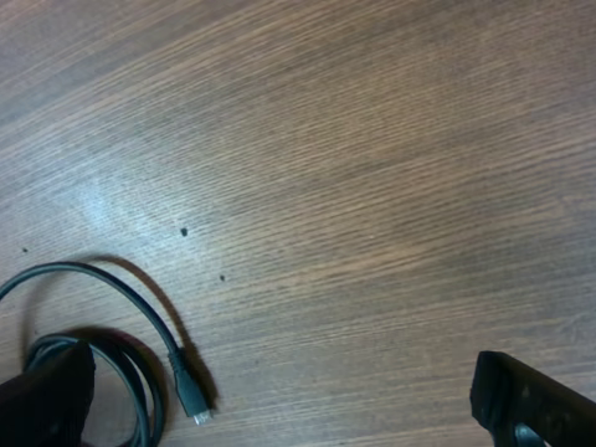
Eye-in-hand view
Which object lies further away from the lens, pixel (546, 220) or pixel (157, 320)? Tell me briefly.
Farther: pixel (157, 320)
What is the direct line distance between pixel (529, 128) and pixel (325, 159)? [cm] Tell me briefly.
approx 9 centimeters
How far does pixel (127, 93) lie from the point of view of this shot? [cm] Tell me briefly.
23 centimeters, roughly.
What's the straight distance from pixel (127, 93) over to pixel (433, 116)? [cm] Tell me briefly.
Approximately 17 centimeters.
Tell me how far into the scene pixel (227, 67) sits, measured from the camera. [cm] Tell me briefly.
About 21 centimeters from the camera.
